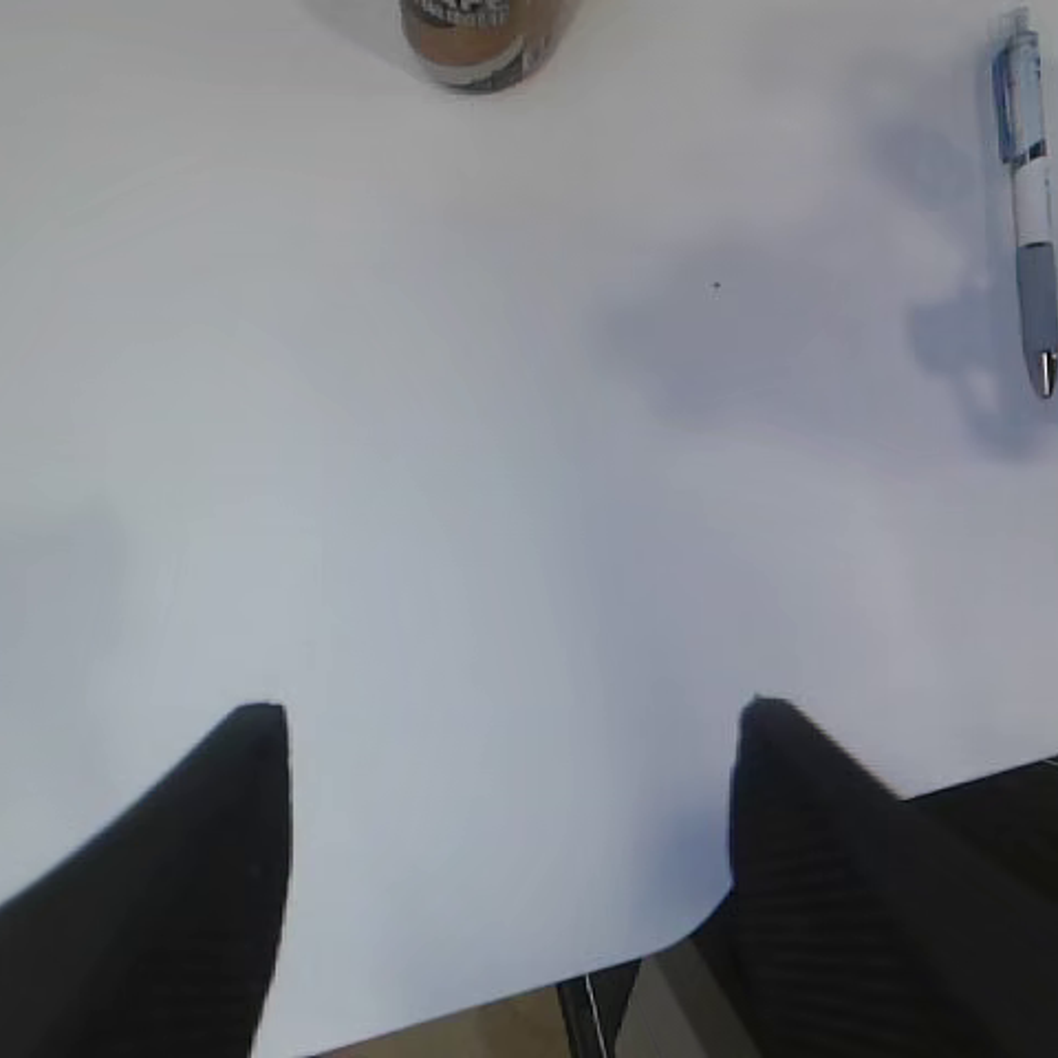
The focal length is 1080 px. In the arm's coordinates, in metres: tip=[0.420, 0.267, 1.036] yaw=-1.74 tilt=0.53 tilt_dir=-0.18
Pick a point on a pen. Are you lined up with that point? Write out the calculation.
Pen: at (1017, 65)
Spot straight below the gripper: (496, 703)
Error right in the image ≈ 0.190 m
Error up in the image ≈ 0.234 m
Image right, in the arm's axes = (cos(yaw), sin(yaw)) = (cos(-1.74), sin(-1.74)) = (-0.168, -0.986)
Image up, in the arm's axes = (-sin(yaw), cos(yaw)) = (0.986, -0.168)
Move = error right × image right + error up × image up = 0.190 × (-0.168, -0.986) + 0.234 × (0.986, -0.168) = (0.199, -0.227) m
New position = tip + move = (0.420, 0.267) + (0.199, -0.227) = (0.619, 0.040) m
Length of the move = √(0.199² + (-0.227)²) = 0.302 m
Lined up (within 0.02 m)? 0.302 ≥ 0.02, so no
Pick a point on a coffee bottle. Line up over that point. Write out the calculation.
Coffee bottle: at (479, 45)
Spot straight below the gripper: (496, 703)
Error right in the image ≈ -0.008 m
Error up in the image ≈ 0.223 m
Image right, in the arm's axes = (cos(yaw), sin(yaw)) = (cos(-1.74), sin(-1.74)) = (-0.168, -0.986)
Image up, in the arm's axes = (-sin(yaw), cos(yaw)) = (0.986, -0.168)
Move = error right × image right + error up × image up = -0.008 × (-0.168, -0.986) + 0.223 × (0.986, -0.168) = (0.221, -0.030) m
New position = tip + move = (0.420, 0.267) + (0.221, -0.030) = (0.641, 0.237) m
Length of the move = √(0.221² + (-0.030)²) = 0.223 m
Lined up to begin with (within 0.02 m)? 0.223 ≥ 0.02, so no
